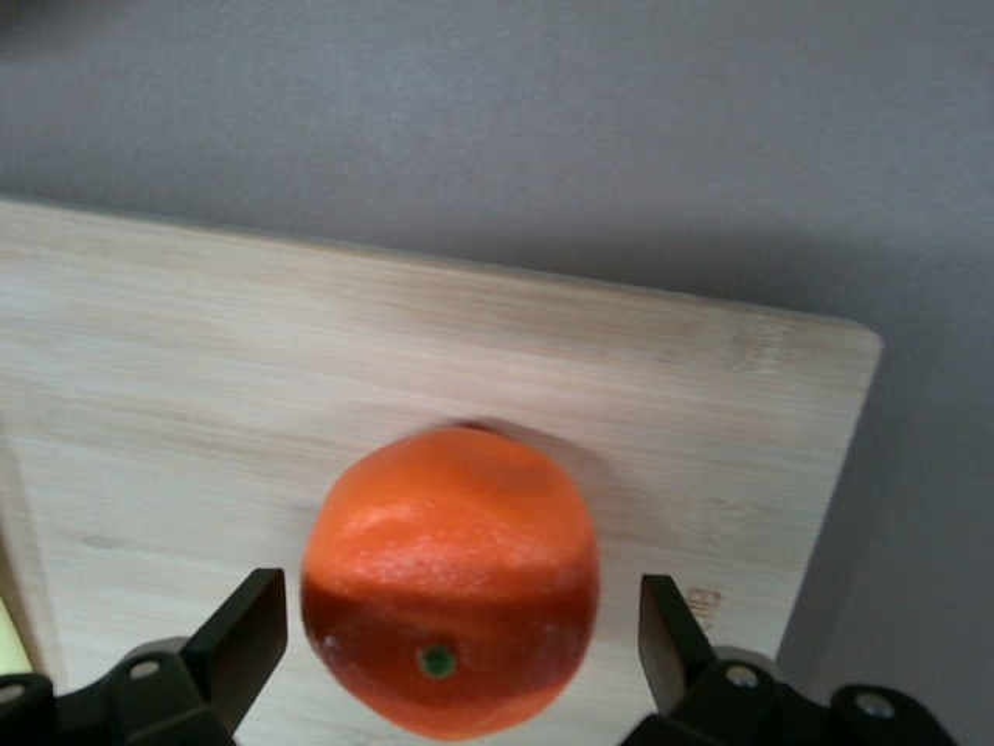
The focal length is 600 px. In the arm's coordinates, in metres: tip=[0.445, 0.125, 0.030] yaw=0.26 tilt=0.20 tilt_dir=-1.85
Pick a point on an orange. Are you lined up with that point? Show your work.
Orange: pixel (451, 583)
Where the gripper would land: (464, 607)
Gap right in the image ≈ 0.003 m
Gap up in the image ≈ 0.027 m
Image right, in the arm's axes = (cos(yaw), sin(yaw)) = (cos(0.26), sin(0.26)) = (0.966, 0.257)
Image up, in the arm's axes = (-sin(yaw), cos(yaw)) = (-0.257, 0.966)
Move = gap right · image right + gap up · image up = 0.003 · (0.966, 0.257) + 0.027 · (-0.257, 0.966) = (-0.004, 0.027) m
New position = tip + move = (0.445, 0.125) + (-0.004, 0.027) = (0.441, 0.152) m
Distance to move = √((-0.004)² + 0.027²) = 0.027 m
Lined up (within 0.02 m)? 0.027 ≥ 0.02, so no
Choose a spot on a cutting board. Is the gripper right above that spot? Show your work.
Cutting board: pixel (198, 373)
Where the gripper would land: (464, 607)
Gap right in the image ≈ -0.082 m
Gap up in the image ≈ 0.059 m
Image right, in the arm's axes = (cos(yaw), sin(yaw)) = (cos(0.26), sin(0.26)) = (0.966, 0.257)
Image up, in the arm's axes = (-sin(yaw), cos(yaw)) = (-0.257, 0.966)
Move = gap right · image right + gap up · image up = -0.082 · (0.966, 0.257) + 0.059 · (-0.257, 0.966) = (-0.094, 0.036) m
New position = tip + move = (0.445, 0.125) + (-0.094, 0.036) = (0.351, 0.161) m
Distance to move = √((-0.094)² + 0.036²) = 0.101 m
Lined up (within 0.02 m)? 0.101 ≥ 0.02, so no
